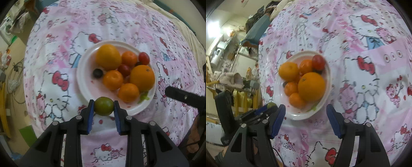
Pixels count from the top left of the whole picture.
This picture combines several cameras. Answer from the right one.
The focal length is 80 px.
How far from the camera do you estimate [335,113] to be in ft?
0.29

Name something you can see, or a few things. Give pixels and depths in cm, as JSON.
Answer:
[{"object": "green fruit", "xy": [271, 105], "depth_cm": 20.5}]

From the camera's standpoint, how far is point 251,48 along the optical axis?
606 millimetres

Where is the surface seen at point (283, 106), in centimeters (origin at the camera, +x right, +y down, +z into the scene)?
(-3.2, 2.9, 10.7)

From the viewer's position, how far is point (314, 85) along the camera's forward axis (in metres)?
0.15

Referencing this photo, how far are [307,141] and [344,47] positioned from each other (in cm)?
25.0

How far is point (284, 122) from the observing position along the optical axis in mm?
231

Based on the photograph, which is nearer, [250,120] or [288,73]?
[250,120]

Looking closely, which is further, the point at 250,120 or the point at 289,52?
the point at 289,52

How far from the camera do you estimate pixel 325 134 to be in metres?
0.15

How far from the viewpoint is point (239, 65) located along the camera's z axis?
1.71 m

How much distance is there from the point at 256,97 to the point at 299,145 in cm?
141.7

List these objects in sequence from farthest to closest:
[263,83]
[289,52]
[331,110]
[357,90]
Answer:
[263,83], [289,52], [357,90], [331,110]

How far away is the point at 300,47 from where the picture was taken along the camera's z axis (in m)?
0.26

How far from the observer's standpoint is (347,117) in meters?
0.13

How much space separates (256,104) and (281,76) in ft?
4.54

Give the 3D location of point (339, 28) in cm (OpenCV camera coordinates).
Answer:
(9.9, -16.5, 17.2)

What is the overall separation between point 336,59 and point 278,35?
371 millimetres
